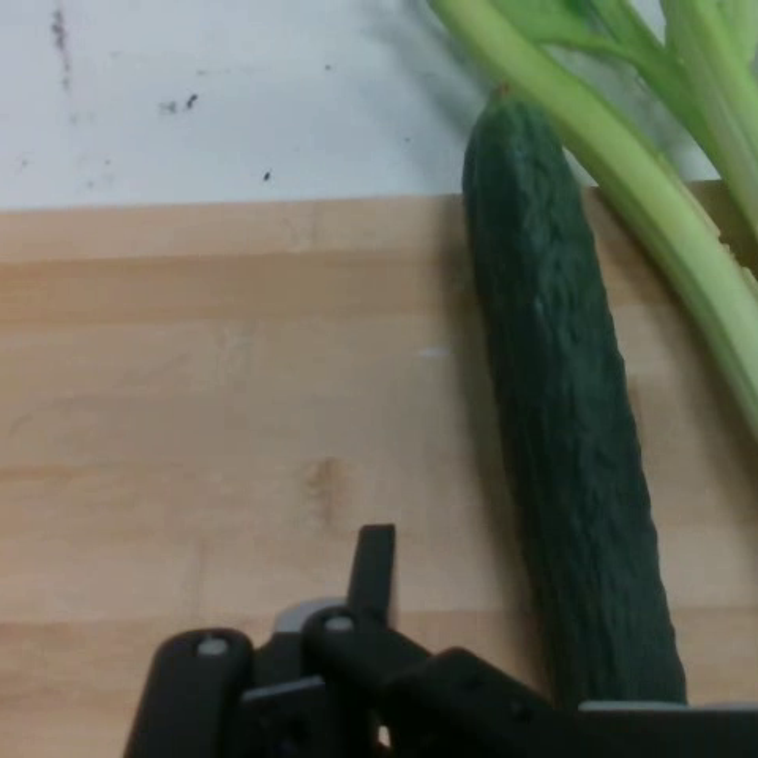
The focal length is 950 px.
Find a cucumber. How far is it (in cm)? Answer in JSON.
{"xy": [569, 433], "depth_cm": 25.3}
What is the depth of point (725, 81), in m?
0.303
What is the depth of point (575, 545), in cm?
24.4
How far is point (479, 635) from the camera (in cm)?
27.5
